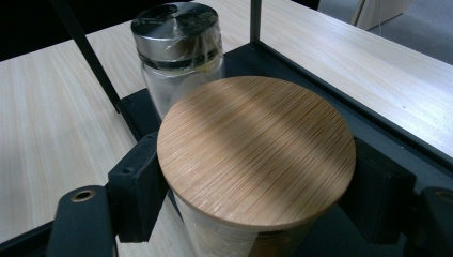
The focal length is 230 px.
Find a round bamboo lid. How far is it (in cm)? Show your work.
Pixel: (256, 147)
Edges: (158, 136), (353, 169)
Span in pixels = √((353 - 158)² + (169 - 136)²) = 198 px
True span ≈ 6.1 cm
Distance from the camera = focal length · true span / span in pixels = 230 · 6.1 / 198 = 7.1 cm
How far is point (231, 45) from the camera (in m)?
0.470
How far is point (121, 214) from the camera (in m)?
0.068
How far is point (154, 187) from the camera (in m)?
0.077
